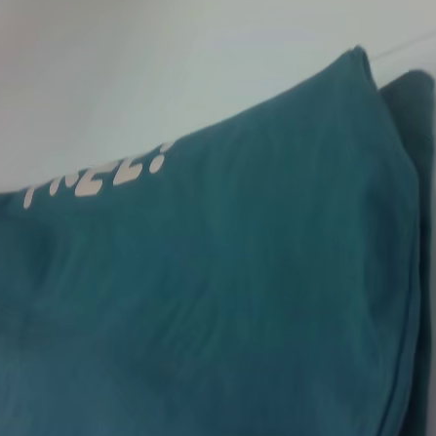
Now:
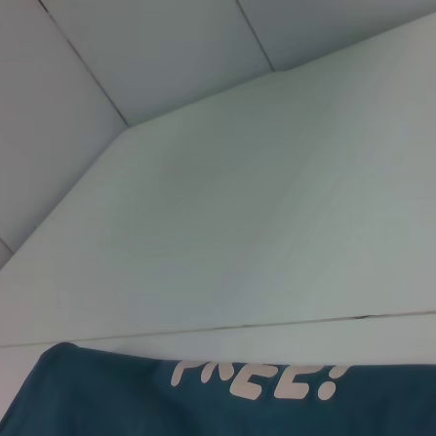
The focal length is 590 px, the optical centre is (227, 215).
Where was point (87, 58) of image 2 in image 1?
out of view
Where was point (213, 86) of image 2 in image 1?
out of view
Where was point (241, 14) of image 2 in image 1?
out of view
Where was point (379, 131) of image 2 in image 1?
out of view
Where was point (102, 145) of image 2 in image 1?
out of view
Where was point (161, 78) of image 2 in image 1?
out of view
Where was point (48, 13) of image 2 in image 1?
out of view
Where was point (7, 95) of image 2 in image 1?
out of view
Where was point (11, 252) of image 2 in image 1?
out of view
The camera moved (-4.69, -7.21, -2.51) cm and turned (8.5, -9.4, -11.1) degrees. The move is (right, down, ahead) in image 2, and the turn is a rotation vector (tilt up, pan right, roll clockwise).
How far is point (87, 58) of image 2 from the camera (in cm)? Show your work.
In image 1: out of view, so can't triangulate
Estimated depth ~ 120.0 cm
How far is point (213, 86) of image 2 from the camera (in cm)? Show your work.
In image 1: out of view, so can't triangulate
Estimated depth ~ 111.5 cm
